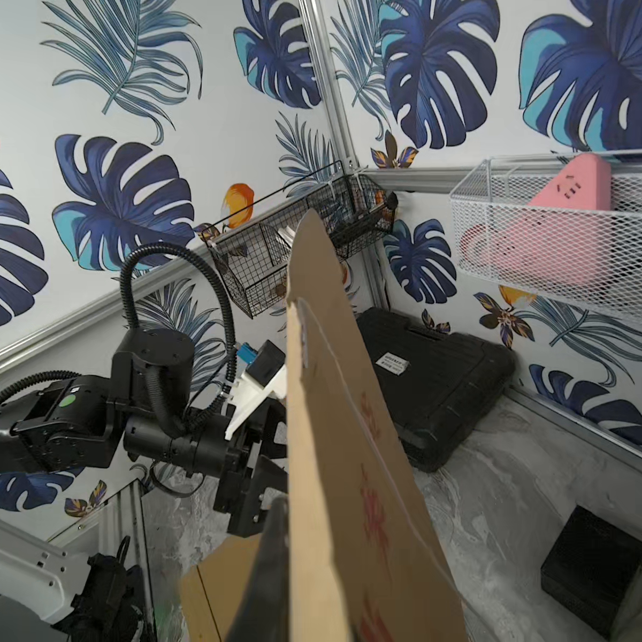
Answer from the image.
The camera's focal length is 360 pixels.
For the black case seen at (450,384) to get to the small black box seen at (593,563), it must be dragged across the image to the right.
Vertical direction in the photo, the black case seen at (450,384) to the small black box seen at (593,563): down.
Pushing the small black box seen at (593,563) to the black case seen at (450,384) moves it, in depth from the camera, farther
